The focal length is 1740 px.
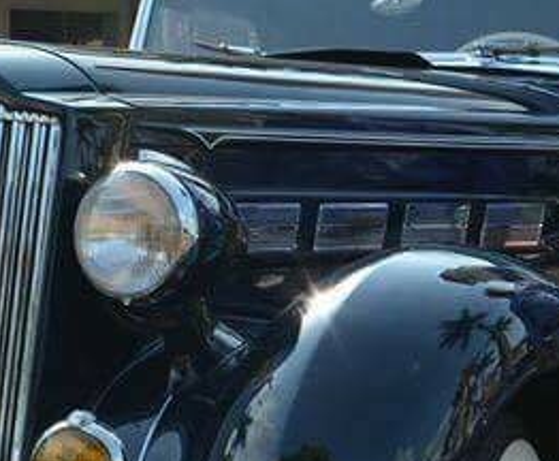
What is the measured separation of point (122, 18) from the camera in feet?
107

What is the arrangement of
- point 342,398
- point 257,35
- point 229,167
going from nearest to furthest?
point 342,398, point 229,167, point 257,35

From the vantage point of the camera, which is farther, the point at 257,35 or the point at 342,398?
the point at 257,35

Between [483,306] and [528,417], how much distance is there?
0.29 m

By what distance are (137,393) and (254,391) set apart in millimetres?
211

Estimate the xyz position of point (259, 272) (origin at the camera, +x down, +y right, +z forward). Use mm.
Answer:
(74, -36, 3067)

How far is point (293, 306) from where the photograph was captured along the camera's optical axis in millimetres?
2766

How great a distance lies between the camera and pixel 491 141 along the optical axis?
11.5 feet

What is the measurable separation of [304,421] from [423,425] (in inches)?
7.0

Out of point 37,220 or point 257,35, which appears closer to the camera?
point 37,220

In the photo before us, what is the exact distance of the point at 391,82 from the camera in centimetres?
356

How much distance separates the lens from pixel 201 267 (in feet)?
8.83

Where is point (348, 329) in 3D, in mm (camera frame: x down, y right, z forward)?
(151, 106, 2643)

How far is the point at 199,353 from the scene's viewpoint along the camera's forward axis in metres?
2.73

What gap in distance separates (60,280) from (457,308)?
0.62m

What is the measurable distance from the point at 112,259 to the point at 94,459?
0.30 meters

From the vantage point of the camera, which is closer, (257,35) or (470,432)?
(470,432)

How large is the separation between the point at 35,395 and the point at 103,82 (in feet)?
1.83

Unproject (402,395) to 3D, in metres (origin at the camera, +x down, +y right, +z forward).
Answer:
(0.24, 0.18, 2.56)

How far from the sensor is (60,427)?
2629 mm

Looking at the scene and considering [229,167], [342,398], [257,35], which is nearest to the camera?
[342,398]

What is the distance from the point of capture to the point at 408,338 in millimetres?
2629

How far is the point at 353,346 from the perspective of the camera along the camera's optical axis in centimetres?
262
